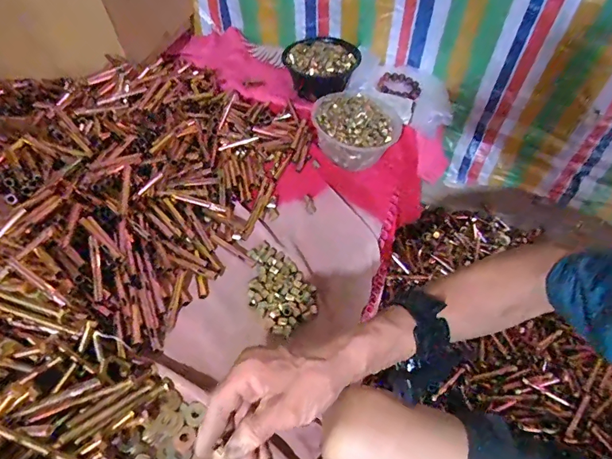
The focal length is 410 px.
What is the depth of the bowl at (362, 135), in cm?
75.6
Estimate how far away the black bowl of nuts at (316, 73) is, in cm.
88.5
